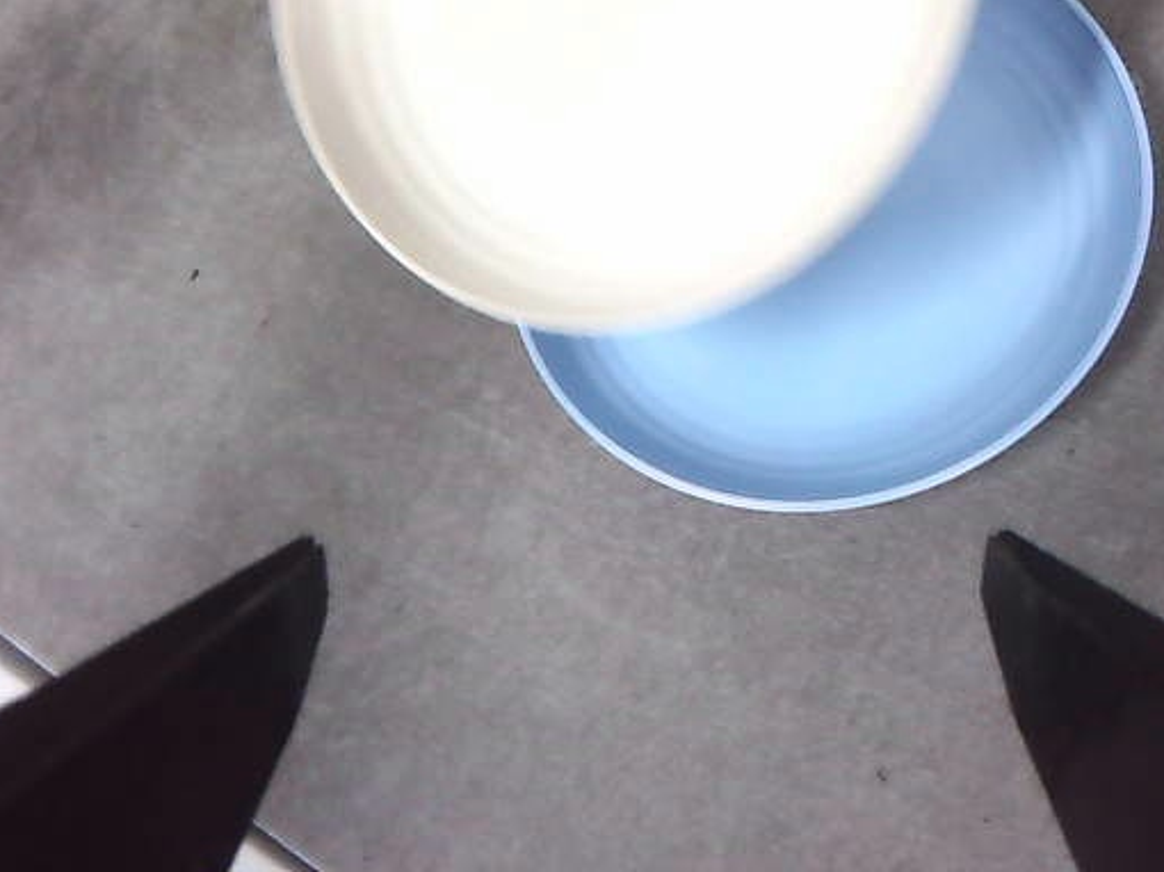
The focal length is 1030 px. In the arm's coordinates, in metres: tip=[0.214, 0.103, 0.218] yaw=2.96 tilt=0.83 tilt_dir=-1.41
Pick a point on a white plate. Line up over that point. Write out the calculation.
White plate: pixel (626, 39)
Where the gripper would land: (889, 681)
Offset right in the image ≈ -0.043 m
Offset up in the image ≈ 0.156 m
Image right, in the arm's axes = (cos(yaw), sin(yaw)) = (cos(2.96), sin(2.96)) = (-0.984, 0.181)
Image up, in the arm's axes = (-sin(yaw), cos(yaw)) = (-0.181, -0.984)
Move = offset right * image right + offset up * image up = -0.043 * (-0.984, 0.181) + 0.156 * (-0.181, -0.984) = (0.014, -0.161) m
New position = tip + move = (0.214, 0.103) + (0.014, -0.161) = (0.228, -0.058) m
Distance to move = sqrt(0.014^2 + (-0.161)^2) = 0.162 m
Lined up already (within 0.02 m)? 0.162 >= 0.02, so no
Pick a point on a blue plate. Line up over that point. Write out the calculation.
Blue plate: pixel (934, 313)
Where the gripper would land: (889, 681)
Offset right in the image ≈ 0.023 m
Offset up in the image ≈ 0.106 m
Image right, in the arm's axes = (cos(yaw), sin(yaw)) = (cos(2.96), sin(2.96)) = (-0.984, 0.181)
Image up, in the arm's axes = (-sin(yaw), cos(yaw)) = (-0.181, -0.984)
Move = offset right * image right + offset up * image up = 0.023 * (-0.984, 0.181) + 0.106 * (-0.181, -0.984) = (-0.042, -0.100) m
New position = tip + move = (0.214, 0.103) + (-0.042, -0.100) = (0.172, 0.003) m
Distance to move = sqrt((-0.042)^2 + (-0.100)^2) = 0.108 m
Lined up already (within 0.02 m)? 0.108 >= 0.02, so no
